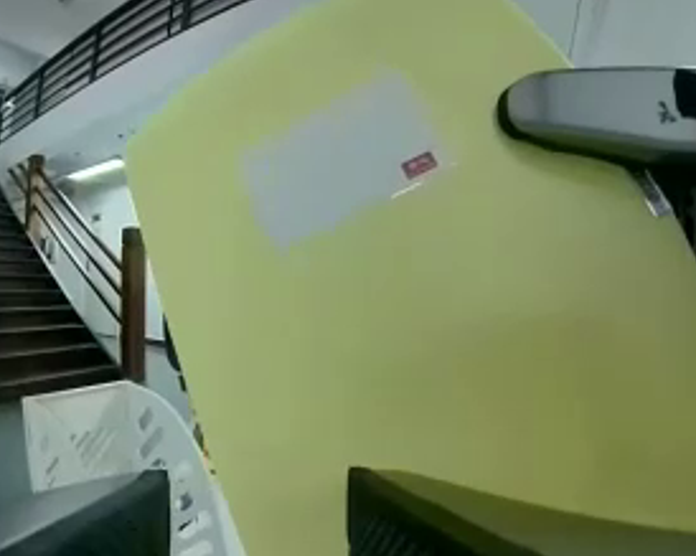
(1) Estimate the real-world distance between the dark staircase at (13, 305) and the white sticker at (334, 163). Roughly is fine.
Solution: 3.5 metres.
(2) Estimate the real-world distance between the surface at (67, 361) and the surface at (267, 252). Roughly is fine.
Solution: 3.0 metres.
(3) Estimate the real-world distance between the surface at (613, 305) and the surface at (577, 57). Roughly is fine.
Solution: 3.4 metres.
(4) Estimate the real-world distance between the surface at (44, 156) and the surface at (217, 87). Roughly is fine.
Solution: 4.9 metres.
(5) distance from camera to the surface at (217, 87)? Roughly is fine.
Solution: 0.2 metres.
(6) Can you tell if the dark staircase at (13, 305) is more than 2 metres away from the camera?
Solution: Yes.
